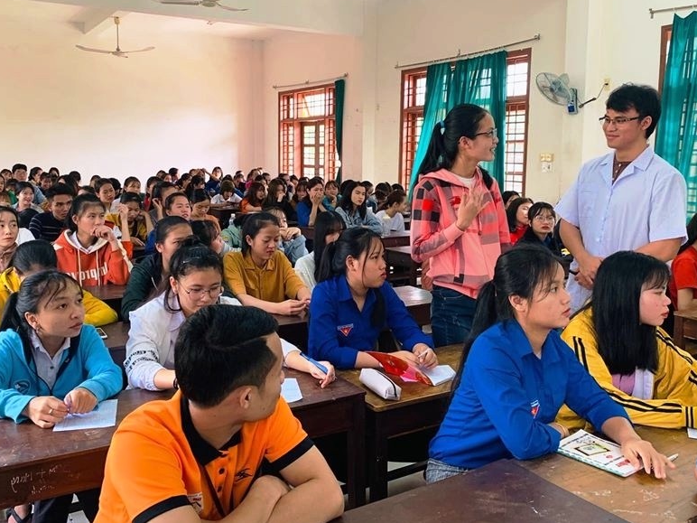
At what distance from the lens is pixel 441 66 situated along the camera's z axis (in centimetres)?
823

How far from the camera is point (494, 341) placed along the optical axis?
1.60 meters

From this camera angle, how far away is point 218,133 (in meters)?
12.6

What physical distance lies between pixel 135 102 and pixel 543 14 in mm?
7631

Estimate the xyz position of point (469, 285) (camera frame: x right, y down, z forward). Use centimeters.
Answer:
(42, 8, 230)

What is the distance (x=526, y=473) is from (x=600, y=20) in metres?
5.97

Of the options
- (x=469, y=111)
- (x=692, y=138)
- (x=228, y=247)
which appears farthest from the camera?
(x=692, y=138)

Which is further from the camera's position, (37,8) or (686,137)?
(37,8)

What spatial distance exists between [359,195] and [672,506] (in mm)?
5100

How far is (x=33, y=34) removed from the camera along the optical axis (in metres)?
10.6

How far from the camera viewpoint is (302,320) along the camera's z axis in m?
2.94

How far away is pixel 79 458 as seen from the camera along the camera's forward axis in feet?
5.02

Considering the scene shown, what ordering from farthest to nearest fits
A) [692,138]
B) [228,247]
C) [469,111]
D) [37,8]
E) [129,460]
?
[37,8], [692,138], [228,247], [469,111], [129,460]

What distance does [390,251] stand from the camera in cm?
534

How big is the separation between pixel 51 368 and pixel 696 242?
131 inches

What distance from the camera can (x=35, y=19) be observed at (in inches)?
416

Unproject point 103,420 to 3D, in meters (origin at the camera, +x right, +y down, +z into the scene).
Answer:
(-0.64, 0.41, 1.69)

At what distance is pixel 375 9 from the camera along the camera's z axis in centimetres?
930

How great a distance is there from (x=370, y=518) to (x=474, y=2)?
756 cm

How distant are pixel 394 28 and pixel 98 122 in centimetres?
564

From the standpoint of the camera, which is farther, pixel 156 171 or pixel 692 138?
pixel 156 171

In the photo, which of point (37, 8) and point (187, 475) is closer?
point (187, 475)

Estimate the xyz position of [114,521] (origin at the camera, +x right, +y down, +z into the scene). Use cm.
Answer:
(-40, 44, 111)
